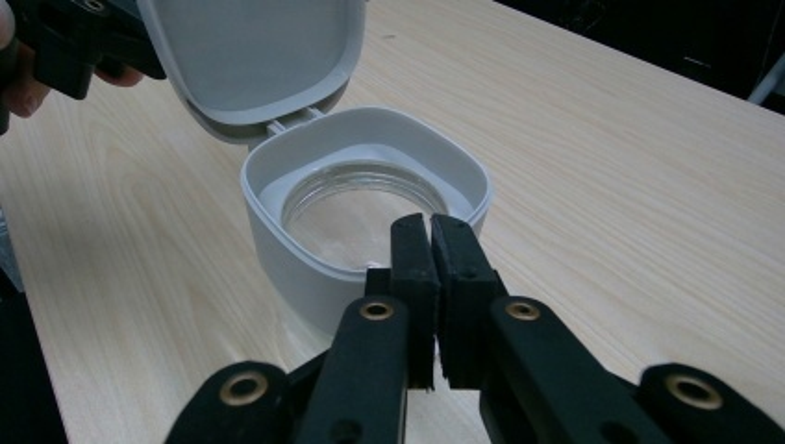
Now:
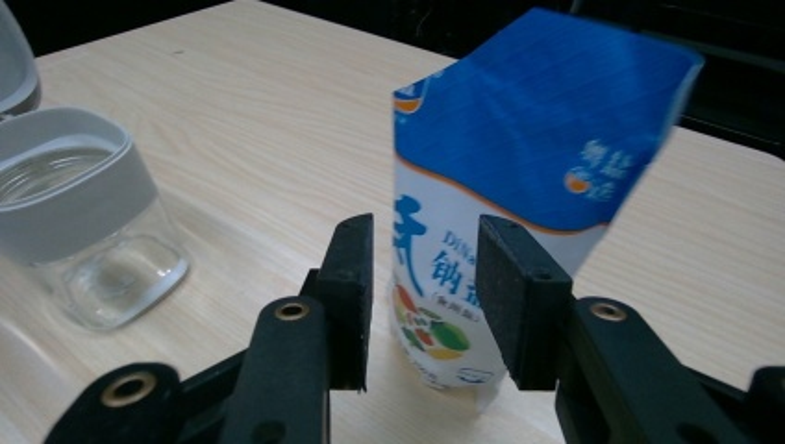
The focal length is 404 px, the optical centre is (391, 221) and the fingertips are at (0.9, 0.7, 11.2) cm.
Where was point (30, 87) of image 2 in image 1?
[344, 76]
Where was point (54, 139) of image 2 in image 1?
[354, 146]
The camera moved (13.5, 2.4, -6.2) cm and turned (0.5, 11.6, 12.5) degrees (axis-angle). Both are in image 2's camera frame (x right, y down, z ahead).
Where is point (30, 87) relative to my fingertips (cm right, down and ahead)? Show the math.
Match in image 1: (344, 76)
Lens distortion: small
Without the rotation = (344, 76) rotated by (-0.5, -11.6, -12.5) degrees = (227, 96)
Shift in x = 227 - 30 = 197 px
Pixels from centre = 227 - 391 = -164 px
Depth = (focal length · move right - pixels from centre · move ahead) / shift = (404 · 13.5 - (-164) · (-6.2)) / 197 = (5454 - 1016.8) / 197 = 4437.2 / 197 = 22.5 cm
Right of the camera ≈ -20.3 cm
Down from the camera ≈ -7.5 cm
From the fingertips = (right, down, depth) - fingertips = (-20.3, -7.5, 22.5) - (0.9, 0.7, 11.2) = (-21.2, -8.2, 11.3) cm
Between the fingers? no
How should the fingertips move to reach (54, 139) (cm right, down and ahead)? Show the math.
Match in image 1: (354, 146)
Lens distortion: small
Without the rotation = (354, 146) rotated by (-0.5, -11.6, -12.5) degrees = (254, 166)
Shift in x = 254 - 54 = 200 px
Pixels from centre = 254 - 391 = -137 px
Depth = (focal length · move right - pixels from centre · move ahead) / shift = (404 · 13.5 - (-137) · (-6.2)) / 200 = (5454 - 849.4) / 200 = 4604.6 / 200 = 23.0 cm
Right of the camera ≈ -19.4 cm
Down from the camera ≈ -4.7 cm
From the fingertips = (right, down, depth) - fingertips = (-19.4, -4.7, 23.0) - (0.9, 0.7, 11.2) = (-20.3, -5.4, 11.8) cm
Between the fingers? no
